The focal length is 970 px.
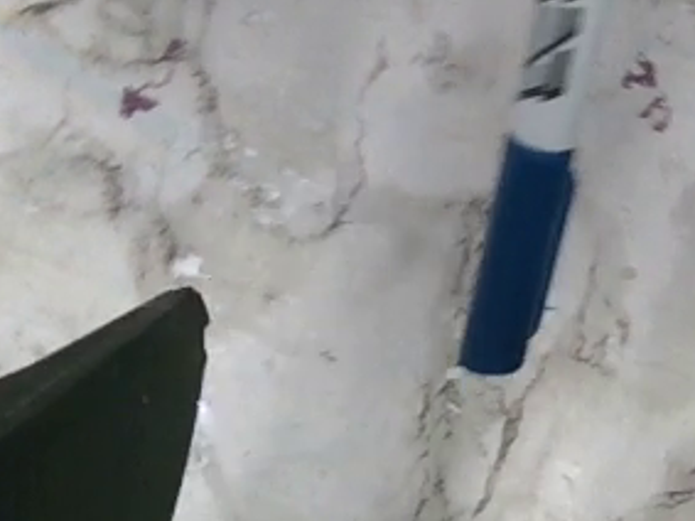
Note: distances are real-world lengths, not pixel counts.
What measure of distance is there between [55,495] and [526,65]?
3.08 inches

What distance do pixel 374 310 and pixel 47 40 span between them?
0.369 ft

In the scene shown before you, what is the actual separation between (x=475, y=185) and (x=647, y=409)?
78 mm

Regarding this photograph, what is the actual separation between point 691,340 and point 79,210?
16.9cm

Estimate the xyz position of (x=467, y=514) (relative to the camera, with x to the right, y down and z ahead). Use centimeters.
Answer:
(3.4, 7.0, 26.7)

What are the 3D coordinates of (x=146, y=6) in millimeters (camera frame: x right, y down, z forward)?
(-53, -68, 265)

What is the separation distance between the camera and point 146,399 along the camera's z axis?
133 mm

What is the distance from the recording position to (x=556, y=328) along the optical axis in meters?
0.261

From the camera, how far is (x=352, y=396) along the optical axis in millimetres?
268

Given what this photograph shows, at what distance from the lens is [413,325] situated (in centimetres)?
26.5

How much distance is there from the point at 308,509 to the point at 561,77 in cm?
17.4

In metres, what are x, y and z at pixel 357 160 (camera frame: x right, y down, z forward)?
(0.003, -0.027, 0.263)

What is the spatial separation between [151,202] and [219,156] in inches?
0.87

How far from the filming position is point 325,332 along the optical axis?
0.267 meters

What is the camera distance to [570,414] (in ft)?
0.861

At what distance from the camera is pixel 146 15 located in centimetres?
26.5

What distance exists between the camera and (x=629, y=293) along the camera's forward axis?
0.258 m

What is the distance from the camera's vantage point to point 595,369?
261mm
